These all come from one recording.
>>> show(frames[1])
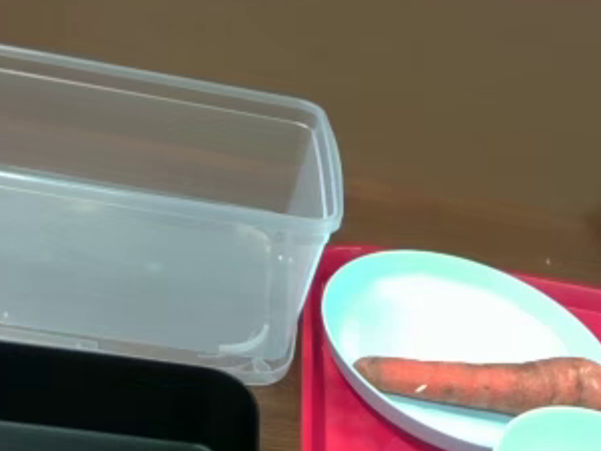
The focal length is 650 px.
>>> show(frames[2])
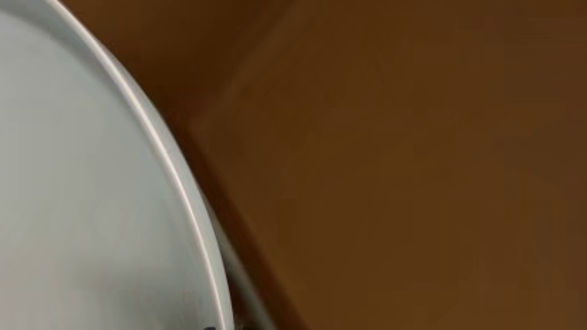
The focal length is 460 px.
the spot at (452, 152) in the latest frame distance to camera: 488 millimeters.
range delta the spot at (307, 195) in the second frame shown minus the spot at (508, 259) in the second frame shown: 110 millimeters.
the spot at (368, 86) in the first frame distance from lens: 589 millimeters.
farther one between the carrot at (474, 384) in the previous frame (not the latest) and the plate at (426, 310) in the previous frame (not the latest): The plate.
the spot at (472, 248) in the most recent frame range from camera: 482 millimeters.
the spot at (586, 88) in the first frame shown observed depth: 589 millimeters.
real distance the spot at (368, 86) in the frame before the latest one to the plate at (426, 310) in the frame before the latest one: 237 millimeters.
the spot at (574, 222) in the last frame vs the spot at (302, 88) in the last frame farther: The spot at (302, 88) in the last frame.
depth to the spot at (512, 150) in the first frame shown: 618 millimeters.
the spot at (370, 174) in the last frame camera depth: 535 millimeters.
